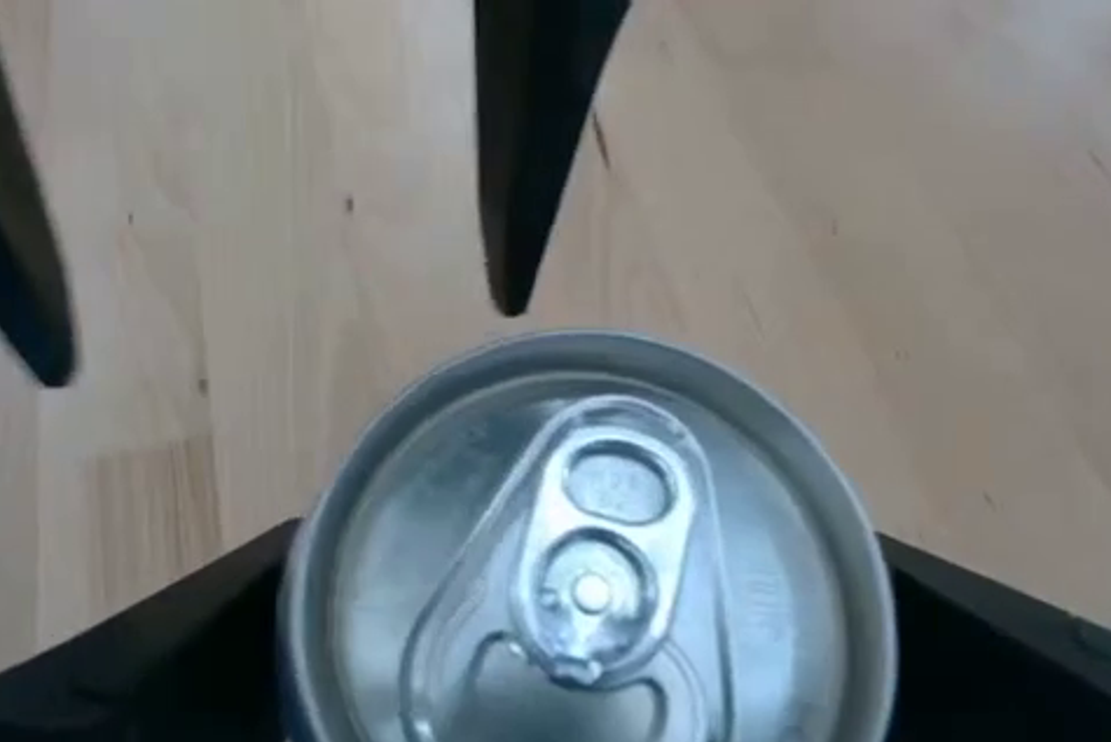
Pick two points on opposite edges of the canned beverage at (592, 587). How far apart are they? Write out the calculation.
Real size ≈ 6.0 cm
Opposite edges: (286, 587), (887, 587)
Apparent size = 887 - 286 = 601 px
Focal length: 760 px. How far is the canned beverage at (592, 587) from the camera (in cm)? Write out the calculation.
Depth = focal length * real size / apparent size = 760 * 6.0 / 601 = 7.6 cm
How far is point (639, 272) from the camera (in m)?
0.235
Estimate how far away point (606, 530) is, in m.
0.074
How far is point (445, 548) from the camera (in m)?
0.078
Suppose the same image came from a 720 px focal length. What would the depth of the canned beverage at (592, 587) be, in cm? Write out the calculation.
Depth = focal length * real size / apparent size = 720 * 6.0 / 601 = 7.2 cm
